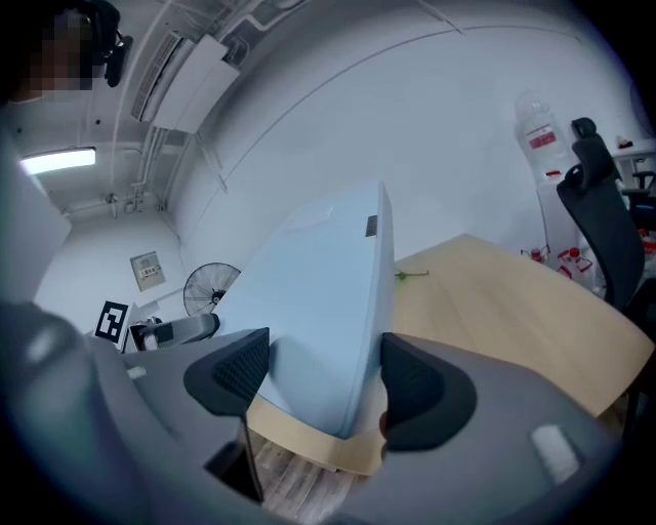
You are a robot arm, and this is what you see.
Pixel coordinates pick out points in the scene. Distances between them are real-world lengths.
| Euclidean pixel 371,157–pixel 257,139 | 967 millimeters |
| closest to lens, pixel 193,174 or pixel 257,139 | pixel 257,139 |
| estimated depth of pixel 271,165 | 1083 millimeters |
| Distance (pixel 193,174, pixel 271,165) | 1398 millimeters |
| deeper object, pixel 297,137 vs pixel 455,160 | pixel 297,137 |
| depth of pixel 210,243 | 1644 millimeters |
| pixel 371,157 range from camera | 820 millimeters |
